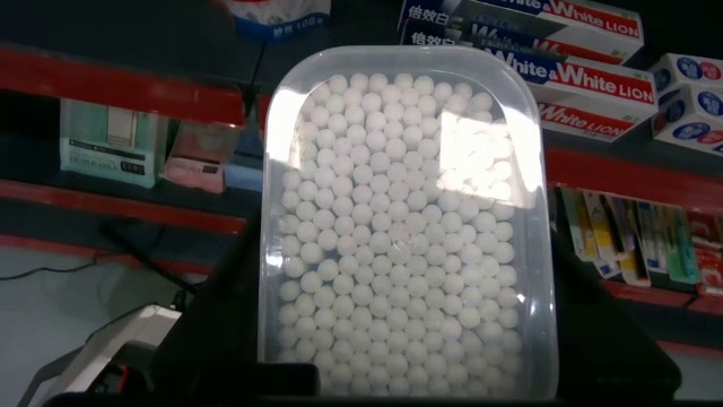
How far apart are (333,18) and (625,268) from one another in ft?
2.48

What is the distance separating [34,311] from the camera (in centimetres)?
108.2

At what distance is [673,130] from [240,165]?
25.51 inches

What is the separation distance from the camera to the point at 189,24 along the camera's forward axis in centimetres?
36.0

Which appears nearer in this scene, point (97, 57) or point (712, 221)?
point (97, 57)

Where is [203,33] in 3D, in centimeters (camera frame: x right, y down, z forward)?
(-14.7, -16.9, 35.7)

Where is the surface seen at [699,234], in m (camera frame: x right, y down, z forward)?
(0.745, 0.060, 0.782)

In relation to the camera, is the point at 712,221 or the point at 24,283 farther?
the point at 24,283

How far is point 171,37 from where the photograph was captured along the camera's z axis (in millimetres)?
351

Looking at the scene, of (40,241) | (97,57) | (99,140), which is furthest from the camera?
(40,241)

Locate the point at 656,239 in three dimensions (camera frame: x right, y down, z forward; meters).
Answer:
(0.641, 0.069, 0.770)

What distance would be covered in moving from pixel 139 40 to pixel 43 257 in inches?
44.22

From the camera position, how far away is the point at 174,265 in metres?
1.08

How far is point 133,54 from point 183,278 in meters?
0.88

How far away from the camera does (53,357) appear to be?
1043 mm

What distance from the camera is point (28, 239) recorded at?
975 mm

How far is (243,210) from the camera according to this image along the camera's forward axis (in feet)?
2.39

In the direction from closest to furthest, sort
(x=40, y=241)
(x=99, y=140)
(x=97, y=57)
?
(x=97, y=57) < (x=99, y=140) < (x=40, y=241)

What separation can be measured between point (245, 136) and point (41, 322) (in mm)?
906

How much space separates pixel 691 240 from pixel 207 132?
1037 millimetres

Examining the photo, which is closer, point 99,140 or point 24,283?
point 99,140

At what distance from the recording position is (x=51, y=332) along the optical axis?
106.5 centimetres

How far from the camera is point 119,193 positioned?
704 millimetres
